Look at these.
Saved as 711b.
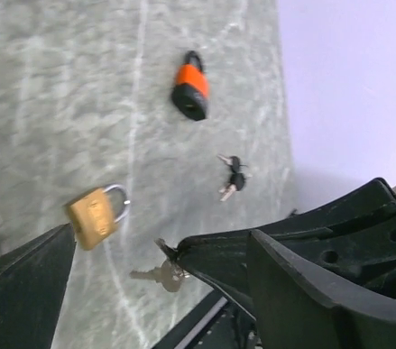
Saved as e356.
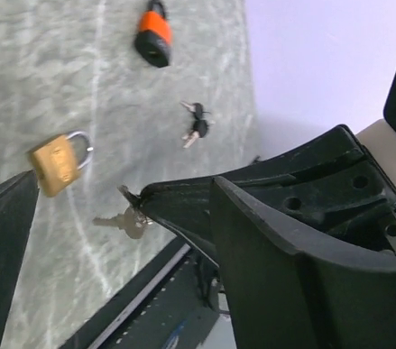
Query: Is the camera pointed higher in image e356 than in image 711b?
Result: no
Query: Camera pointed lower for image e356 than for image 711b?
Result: yes
